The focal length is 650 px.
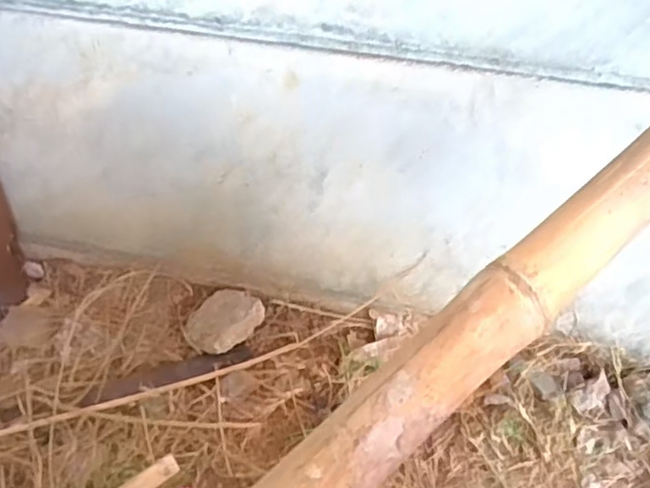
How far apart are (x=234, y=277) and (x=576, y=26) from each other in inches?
23.26

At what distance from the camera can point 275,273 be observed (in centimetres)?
97.5

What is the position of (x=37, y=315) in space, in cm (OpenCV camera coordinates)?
(-43.4, 10.7, 100.3)

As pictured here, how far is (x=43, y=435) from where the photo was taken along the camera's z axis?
82.4 centimetres

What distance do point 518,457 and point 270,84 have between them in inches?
21.26

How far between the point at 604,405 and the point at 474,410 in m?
0.177

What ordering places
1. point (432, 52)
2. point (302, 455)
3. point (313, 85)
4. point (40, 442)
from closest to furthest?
1. point (302, 455)
2. point (432, 52)
3. point (313, 85)
4. point (40, 442)

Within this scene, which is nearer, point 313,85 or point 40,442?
point 313,85

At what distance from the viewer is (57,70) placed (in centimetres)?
82.4

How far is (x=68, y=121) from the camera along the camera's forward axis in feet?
2.878

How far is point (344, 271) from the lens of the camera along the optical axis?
0.932m

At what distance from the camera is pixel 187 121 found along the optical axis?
81.7 centimetres

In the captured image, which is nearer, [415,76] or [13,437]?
[415,76]

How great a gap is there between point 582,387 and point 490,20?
509 millimetres

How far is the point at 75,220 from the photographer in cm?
97.9

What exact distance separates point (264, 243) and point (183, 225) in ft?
0.395

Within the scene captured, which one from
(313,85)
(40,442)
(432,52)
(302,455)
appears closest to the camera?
(302,455)

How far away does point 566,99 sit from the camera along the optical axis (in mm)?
683

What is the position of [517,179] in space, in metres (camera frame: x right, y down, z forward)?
(0.222, -0.074, 0.746)

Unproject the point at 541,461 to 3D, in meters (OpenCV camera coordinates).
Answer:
(0.266, 0.267, 0.797)

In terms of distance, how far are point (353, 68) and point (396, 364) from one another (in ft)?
1.603

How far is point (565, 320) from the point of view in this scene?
0.881 m

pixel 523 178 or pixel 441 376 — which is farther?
pixel 523 178
